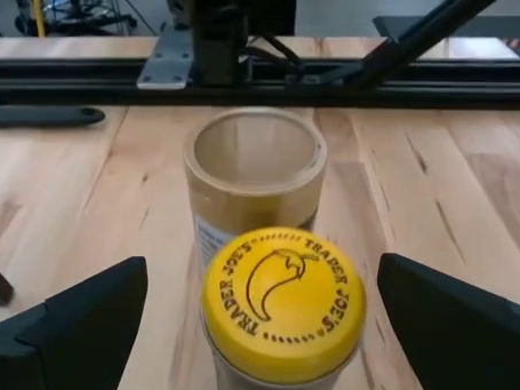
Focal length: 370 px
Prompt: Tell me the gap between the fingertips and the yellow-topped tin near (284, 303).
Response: 1 cm.

